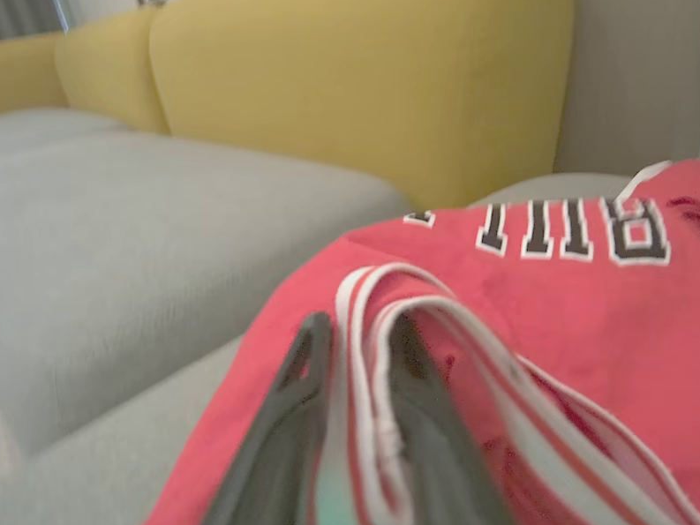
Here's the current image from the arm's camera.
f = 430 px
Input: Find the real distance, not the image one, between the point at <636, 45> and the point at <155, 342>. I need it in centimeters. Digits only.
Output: 82.3
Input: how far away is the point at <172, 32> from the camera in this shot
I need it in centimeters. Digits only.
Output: 118.2
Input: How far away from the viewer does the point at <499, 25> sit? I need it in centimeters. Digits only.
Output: 59.6
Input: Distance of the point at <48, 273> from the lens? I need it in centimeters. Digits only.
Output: 47.7
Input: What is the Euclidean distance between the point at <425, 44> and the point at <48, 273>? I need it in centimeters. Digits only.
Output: 56.3
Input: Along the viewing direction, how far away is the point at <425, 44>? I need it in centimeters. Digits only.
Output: 62.3
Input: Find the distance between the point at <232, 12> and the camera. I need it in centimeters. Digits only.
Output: 95.6
